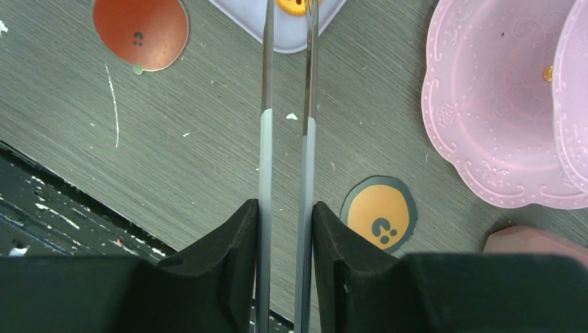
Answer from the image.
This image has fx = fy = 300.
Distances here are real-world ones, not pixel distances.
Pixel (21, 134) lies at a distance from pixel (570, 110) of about 45.4 centimeters.
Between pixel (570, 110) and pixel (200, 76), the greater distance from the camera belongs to pixel (200, 76).
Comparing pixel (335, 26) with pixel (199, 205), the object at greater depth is pixel (199, 205).
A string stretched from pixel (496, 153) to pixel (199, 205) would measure 30.7 centimeters.
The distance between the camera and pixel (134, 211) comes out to 31.7 centimeters.
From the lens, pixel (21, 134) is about 29.8 centimeters away.
